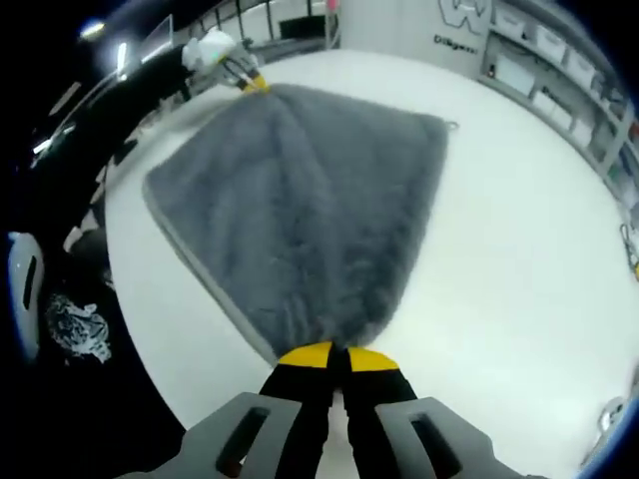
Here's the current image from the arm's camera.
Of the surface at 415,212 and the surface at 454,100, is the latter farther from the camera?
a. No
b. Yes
b.
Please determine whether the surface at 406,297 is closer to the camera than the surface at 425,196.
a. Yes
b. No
a.
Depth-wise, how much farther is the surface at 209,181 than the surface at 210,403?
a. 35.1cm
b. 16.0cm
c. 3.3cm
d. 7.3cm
d.
